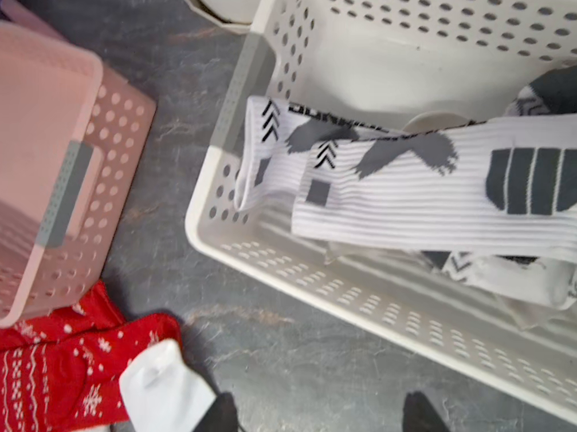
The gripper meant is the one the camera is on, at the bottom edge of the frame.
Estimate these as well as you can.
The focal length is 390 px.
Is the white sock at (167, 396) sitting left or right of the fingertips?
The white sock at (167, 396)? left.

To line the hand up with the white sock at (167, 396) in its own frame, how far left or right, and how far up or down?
In the tool frame, pointing the fingers straight at the white sock at (167, 396) calls for a shift of 13 centimetres left and 19 centimetres down.

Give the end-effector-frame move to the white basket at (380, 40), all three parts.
About 5 centimetres right, 5 centimetres up and 28 centimetres forward.

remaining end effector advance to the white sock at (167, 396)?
The white sock at (167, 396) is 15 centimetres ahead.

